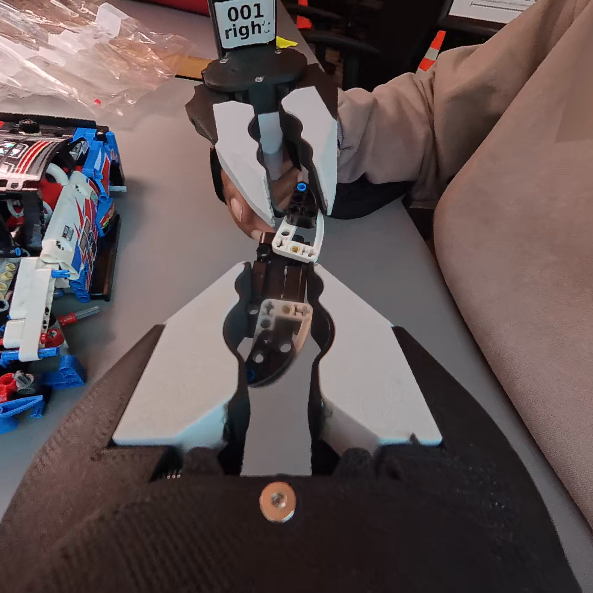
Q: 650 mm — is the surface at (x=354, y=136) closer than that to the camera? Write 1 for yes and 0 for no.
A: 1
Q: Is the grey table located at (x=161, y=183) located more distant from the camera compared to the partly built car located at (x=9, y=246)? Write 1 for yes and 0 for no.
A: 1
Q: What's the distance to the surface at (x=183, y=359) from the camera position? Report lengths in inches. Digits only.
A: 3.2
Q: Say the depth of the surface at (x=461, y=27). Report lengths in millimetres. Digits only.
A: 612
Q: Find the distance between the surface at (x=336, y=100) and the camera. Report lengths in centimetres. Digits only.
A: 18.8
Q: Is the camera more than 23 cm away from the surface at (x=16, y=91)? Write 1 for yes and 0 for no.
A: 1
